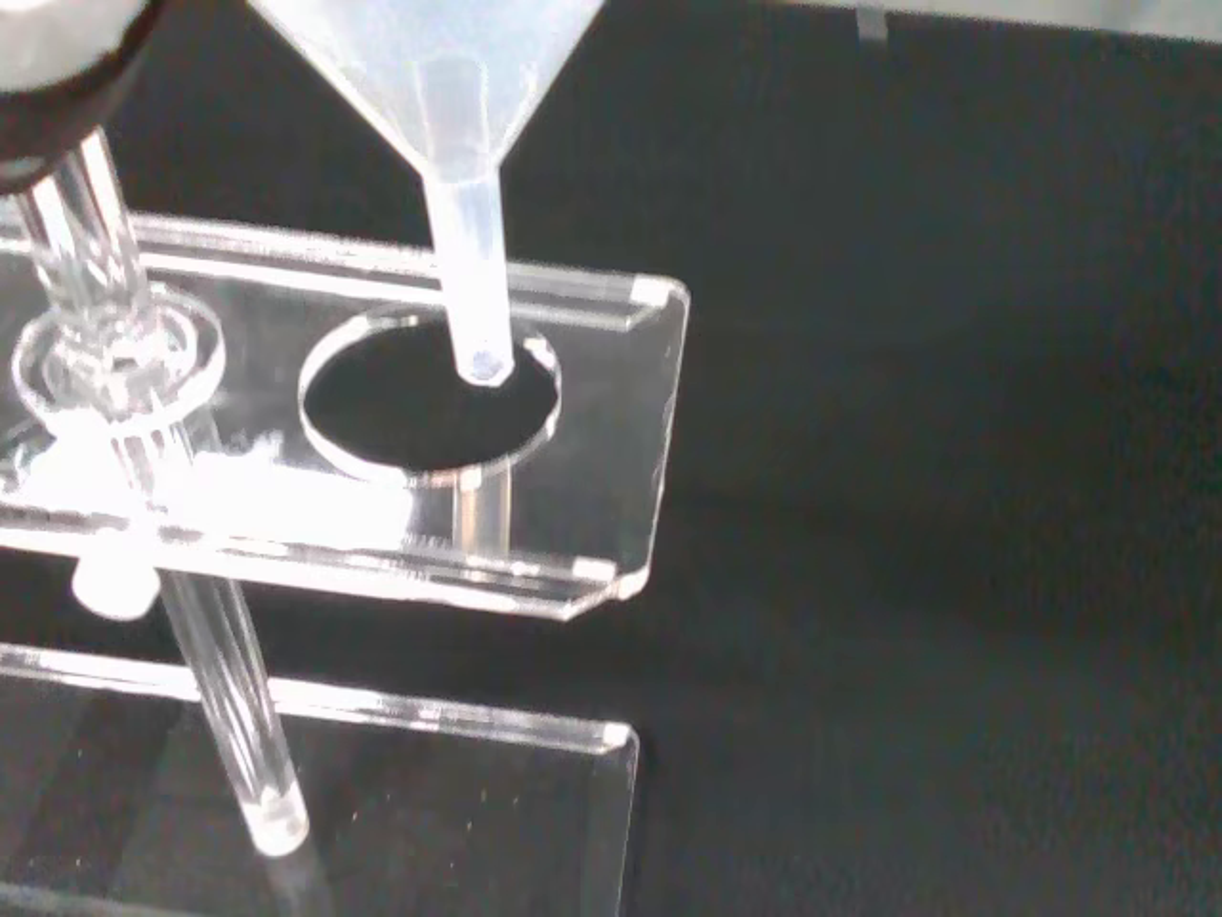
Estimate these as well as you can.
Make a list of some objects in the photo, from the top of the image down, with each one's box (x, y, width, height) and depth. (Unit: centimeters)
- clear glass tube: [19, 132, 290, 724]; 19.5 cm
- clear acrylic rack: [0, 210, 687, 411]; 18.5 cm

